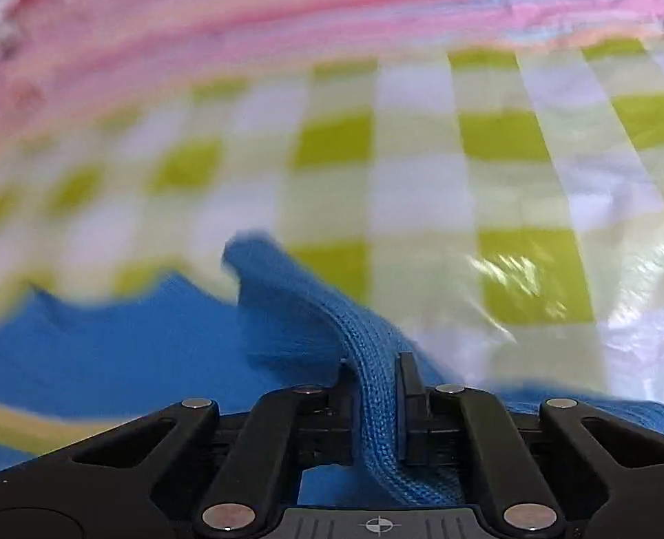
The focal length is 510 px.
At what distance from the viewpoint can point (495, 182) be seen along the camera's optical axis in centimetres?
28.5

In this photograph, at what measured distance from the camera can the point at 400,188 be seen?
296 millimetres

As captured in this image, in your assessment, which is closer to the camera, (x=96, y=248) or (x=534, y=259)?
(x=534, y=259)

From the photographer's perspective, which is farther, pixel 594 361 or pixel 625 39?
pixel 625 39

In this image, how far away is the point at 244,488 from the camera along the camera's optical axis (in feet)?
0.22

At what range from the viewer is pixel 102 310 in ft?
0.95

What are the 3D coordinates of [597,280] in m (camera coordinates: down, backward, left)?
(0.007, -0.234, -0.133)

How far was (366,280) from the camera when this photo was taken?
26.4 cm

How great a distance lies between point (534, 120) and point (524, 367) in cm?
18.1

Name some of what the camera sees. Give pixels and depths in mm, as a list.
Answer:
- ribbed sleeve [311,311]: 145 mm

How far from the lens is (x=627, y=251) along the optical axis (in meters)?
0.24

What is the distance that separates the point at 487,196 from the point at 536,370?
10.9 cm

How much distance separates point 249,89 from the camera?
0.41 metres

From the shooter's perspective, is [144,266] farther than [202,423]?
Yes

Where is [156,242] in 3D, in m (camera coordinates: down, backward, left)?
(-0.017, -0.325, 0.116)

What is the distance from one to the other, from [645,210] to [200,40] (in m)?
0.48

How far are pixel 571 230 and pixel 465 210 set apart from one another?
0.06 metres

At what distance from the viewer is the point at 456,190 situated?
286 mm
